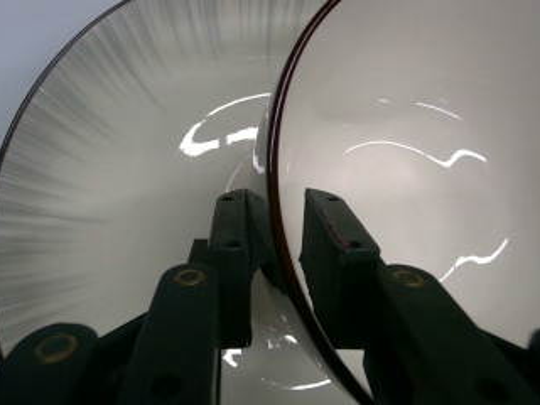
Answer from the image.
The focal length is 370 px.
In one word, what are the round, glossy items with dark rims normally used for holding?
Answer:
Food
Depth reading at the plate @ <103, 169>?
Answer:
Maybe 12.3 centimetres.
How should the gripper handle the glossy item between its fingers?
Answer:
Grip its rim gently but firmly so it doesn't slip or chip.
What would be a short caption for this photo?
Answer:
Gripper at a glossy dish's rim
